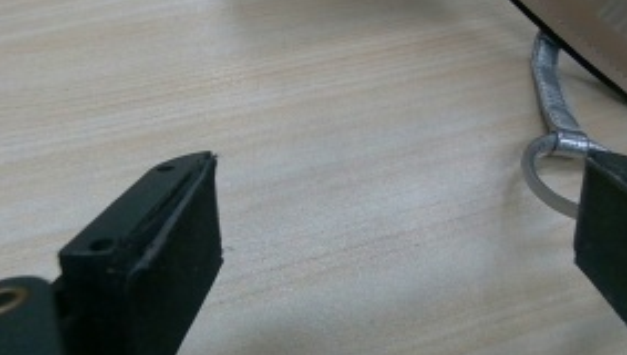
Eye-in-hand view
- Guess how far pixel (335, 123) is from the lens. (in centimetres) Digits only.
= 16.2
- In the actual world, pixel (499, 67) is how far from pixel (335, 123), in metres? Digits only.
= 0.066
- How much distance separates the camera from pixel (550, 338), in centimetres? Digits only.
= 12.6
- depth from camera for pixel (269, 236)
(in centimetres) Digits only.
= 14.4
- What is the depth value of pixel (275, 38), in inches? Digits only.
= 7.1
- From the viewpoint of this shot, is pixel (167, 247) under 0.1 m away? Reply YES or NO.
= YES.
